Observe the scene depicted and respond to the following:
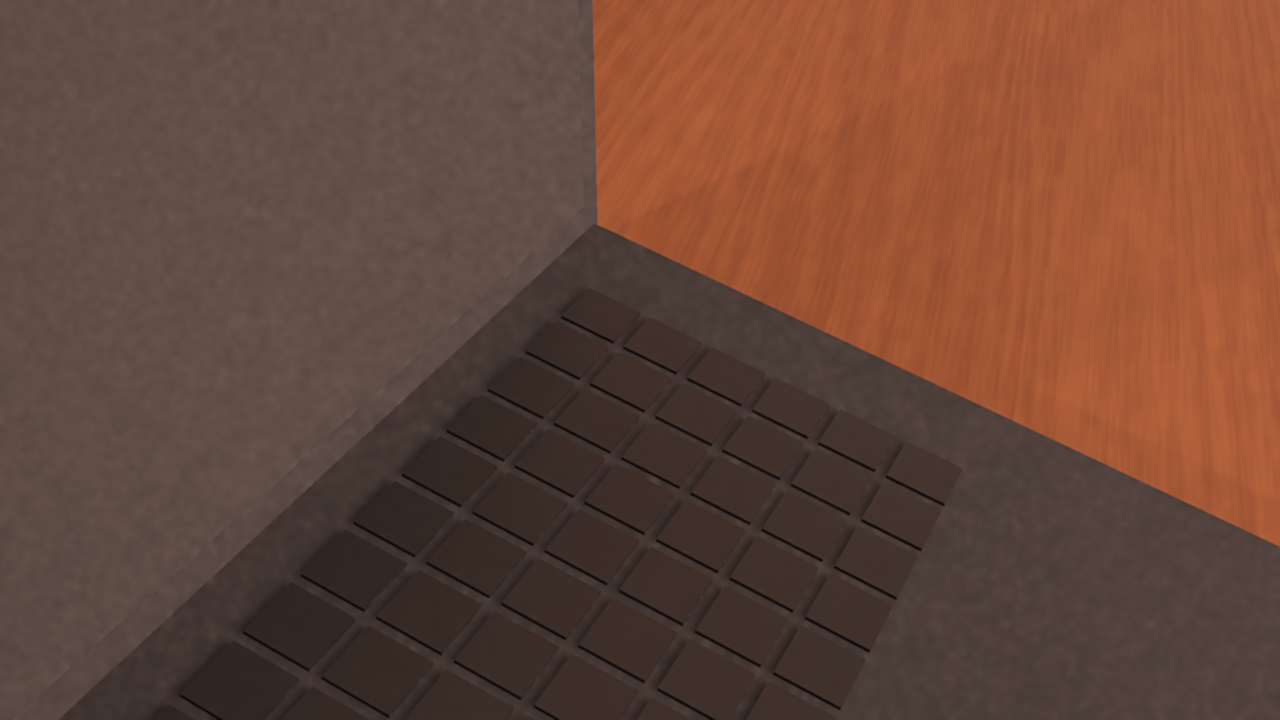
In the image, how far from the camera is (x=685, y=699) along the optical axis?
312mm

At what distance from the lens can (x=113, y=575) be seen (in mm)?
282

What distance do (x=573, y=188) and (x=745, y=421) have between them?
0.09 m

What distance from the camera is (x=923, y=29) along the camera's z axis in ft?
2.03

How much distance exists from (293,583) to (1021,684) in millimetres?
161

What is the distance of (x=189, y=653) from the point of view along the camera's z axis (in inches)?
11.65

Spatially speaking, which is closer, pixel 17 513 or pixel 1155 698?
pixel 17 513

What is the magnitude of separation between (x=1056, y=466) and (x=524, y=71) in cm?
17.3

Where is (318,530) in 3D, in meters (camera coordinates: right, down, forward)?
(-0.070, 0.037, 0.327)

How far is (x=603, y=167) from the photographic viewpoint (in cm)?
48.6

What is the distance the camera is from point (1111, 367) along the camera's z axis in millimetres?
460

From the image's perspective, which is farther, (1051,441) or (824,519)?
(1051,441)

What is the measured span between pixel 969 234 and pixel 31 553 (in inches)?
13.05

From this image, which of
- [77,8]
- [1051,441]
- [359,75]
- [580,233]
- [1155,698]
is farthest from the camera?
[580,233]

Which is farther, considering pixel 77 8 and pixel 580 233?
pixel 580 233

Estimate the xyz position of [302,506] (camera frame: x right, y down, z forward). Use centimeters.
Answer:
(-7.4, 3.2, 33.2)

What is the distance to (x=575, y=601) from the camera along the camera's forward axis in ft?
1.07

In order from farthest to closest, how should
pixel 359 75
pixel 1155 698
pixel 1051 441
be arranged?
pixel 1051 441
pixel 1155 698
pixel 359 75

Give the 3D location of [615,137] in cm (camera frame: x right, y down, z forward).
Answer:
(-0.8, -7.4, 50.2)

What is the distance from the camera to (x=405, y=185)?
1.120 feet

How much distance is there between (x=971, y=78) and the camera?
59.2 cm

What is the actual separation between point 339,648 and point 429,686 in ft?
0.07

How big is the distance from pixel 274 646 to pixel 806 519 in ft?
0.42
